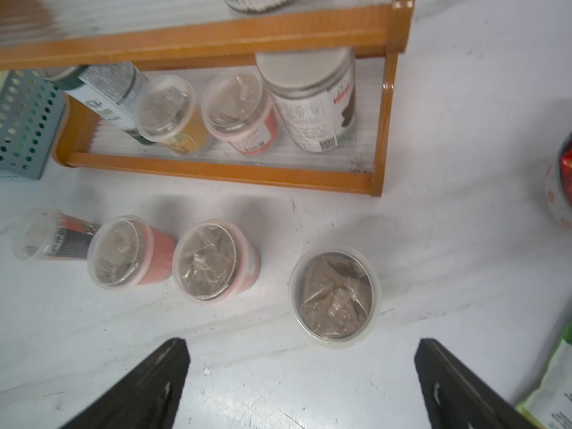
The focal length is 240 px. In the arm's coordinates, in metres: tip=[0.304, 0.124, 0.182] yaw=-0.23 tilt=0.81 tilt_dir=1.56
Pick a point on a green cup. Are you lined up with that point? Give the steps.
Green cup: pixel (335, 299)
Where the gripper would land, going straight down: (332, 325)
Error right in the image ≈ 0.003 m
Error up in the image ≈ 0.017 m
Image right, in the arm's axes = (cos(yaw), sin(yaw)) = (cos(-0.23), sin(-0.23)) = (0.974, -0.228)
Image up, in the arm's axes = (-sin(yaw), cos(yaw)) = (0.228, 0.974)
Move = error right · image right + error up · image up = 0.003 · (0.974, -0.228) + 0.017 · (0.228, 0.974) = (0.007, 0.016) m
Goal = tip + move = (0.304, 0.124) + (0.007, 0.016) = (0.311, 0.140) m
Distance to move = √(0.007² + 0.016²) = 0.017 m
Lined up (within 0.02 m)? 0.017 < 0.02, so yes
